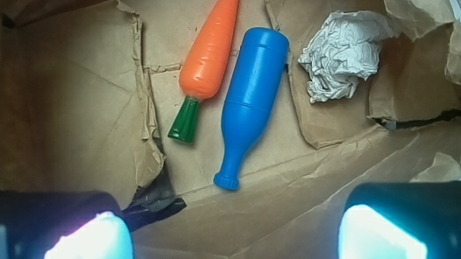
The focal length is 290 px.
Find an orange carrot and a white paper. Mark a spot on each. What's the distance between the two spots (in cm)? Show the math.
Orange carrot: pixel (211, 57), depth ≈ 20.0 cm
White paper: pixel (342, 55), depth ≈ 18.0 cm
Difference in the image plane ≈ 8.3 cm
Depth difference = 20.0 − 18.0 = 2.0 cm
Distance = √(difference in the image plane² + depth difference²) = √(8.3² + 2.0²) = 8.5 cm
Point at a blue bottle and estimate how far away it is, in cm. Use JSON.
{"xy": [250, 95], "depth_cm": 19.0}
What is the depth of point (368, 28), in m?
0.18
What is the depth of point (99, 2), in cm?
21.7
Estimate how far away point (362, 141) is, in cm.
19.9
